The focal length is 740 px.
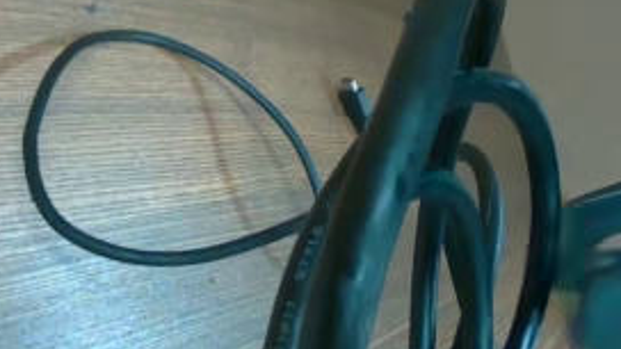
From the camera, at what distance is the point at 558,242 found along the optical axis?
0.529ft

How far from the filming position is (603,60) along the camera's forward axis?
89.4 cm

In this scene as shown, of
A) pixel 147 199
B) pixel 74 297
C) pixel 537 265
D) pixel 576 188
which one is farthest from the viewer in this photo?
pixel 576 188

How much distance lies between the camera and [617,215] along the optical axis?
0.16 metres

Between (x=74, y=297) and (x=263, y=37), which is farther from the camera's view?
(x=263, y=37)

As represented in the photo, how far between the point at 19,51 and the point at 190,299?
0.490 ft

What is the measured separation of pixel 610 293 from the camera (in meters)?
0.13

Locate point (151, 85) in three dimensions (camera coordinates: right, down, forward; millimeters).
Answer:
(-86, -48, 398)

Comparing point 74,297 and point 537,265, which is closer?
point 537,265

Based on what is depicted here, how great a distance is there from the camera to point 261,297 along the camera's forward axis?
432 millimetres

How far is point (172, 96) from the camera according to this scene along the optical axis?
0.41m

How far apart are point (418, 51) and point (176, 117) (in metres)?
0.33

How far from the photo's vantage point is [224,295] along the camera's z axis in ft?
1.34

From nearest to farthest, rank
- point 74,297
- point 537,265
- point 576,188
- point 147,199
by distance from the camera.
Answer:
point 537,265 → point 74,297 → point 147,199 → point 576,188

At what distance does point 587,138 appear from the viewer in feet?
2.98

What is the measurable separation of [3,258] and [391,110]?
254mm

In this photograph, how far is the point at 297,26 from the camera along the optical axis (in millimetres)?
537

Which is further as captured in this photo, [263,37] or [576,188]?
[576,188]

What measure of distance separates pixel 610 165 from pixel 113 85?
69.4cm

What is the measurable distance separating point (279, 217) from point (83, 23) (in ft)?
0.56

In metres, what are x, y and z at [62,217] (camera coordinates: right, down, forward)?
(-0.111, 0.020, 0.329)

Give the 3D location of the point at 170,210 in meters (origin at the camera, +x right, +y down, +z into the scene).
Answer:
(-0.074, 0.019, 0.387)

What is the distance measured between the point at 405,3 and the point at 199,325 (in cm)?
43.3
